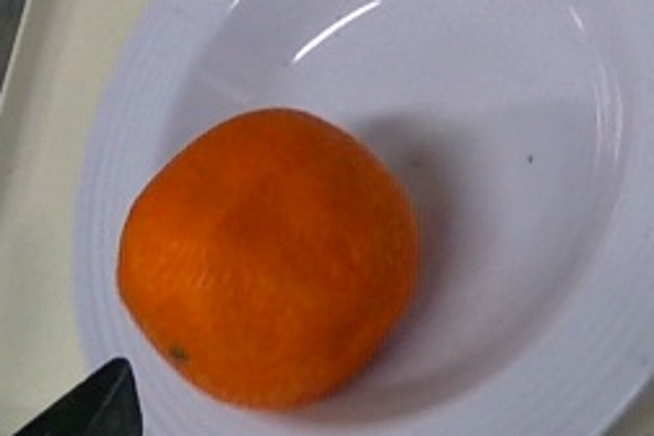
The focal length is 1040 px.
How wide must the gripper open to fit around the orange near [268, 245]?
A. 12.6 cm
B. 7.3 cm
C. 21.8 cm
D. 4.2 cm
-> B
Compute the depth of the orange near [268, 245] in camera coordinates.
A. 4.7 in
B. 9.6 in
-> B
